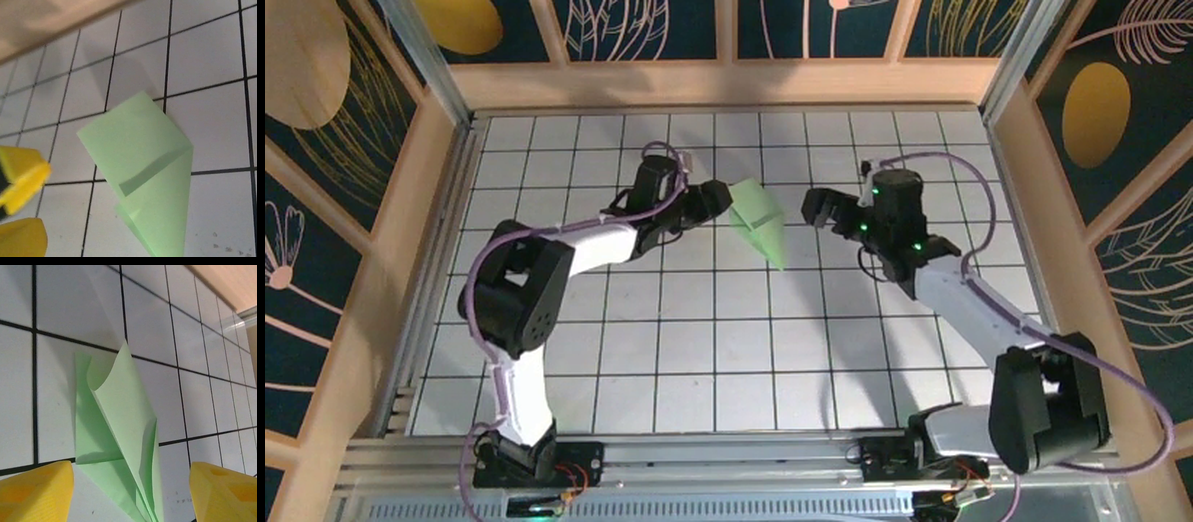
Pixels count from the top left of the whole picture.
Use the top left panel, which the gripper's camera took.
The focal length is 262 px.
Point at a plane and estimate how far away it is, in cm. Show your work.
Location: (147, 171)
Edges: (117, 214), (190, 171)
Span in pixels = √((190 - 117)² + (214 - 171)²) = 85 px
Actual span ≈ 9.7 cm
Depth = focal length × actual span / span in pixels = 262 × 9.7 / 85 = 29.9 cm
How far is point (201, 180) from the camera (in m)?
0.264
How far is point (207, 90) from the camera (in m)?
0.300
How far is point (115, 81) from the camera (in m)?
0.388
